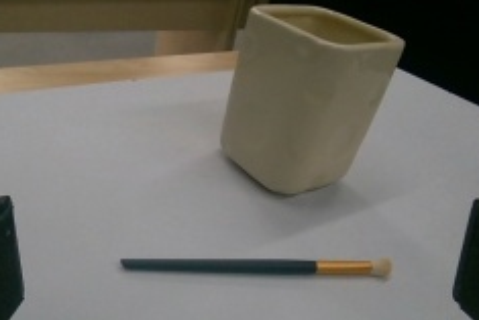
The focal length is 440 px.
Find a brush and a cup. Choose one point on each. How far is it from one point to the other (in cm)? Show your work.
Brush: pixel (249, 268), depth: about 24.7 cm
Cup: pixel (304, 96), depth: about 26.4 cm
Difference across the image: about 10.6 cm
Depth difference = 26.4 - 24.7 = 1.7 cm
Distance = sqrt(difference across the image^2 + depth difference^2) = sqrt(10.6^2 + 1.7^2) = 10.7 cm
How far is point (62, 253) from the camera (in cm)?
23.5
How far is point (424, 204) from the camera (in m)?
0.341
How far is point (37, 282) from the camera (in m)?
0.218
